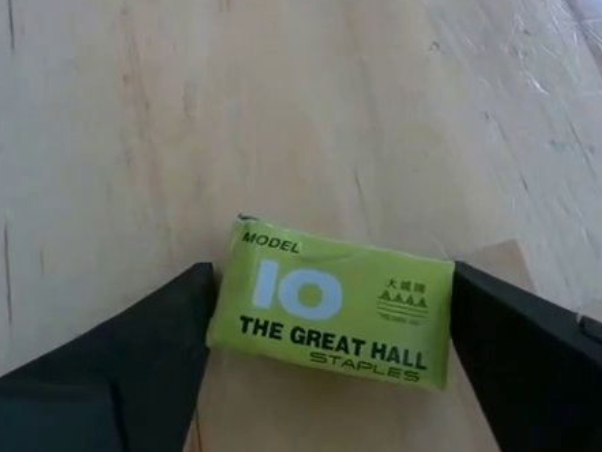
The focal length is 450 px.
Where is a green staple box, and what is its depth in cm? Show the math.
Pixel: (334, 307)
Edge pixels: (224, 281), (448, 327)
Apparent size = √((448 − 224)² + (327 − 281)²) = 229 px
True size ≈ 5.0 cm
Distance = focal length × true size / apparent size = 450 × 5.0 / 229 = 9.8 cm
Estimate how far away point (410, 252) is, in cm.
11.4
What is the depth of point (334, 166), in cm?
11.9
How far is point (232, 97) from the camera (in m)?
0.124
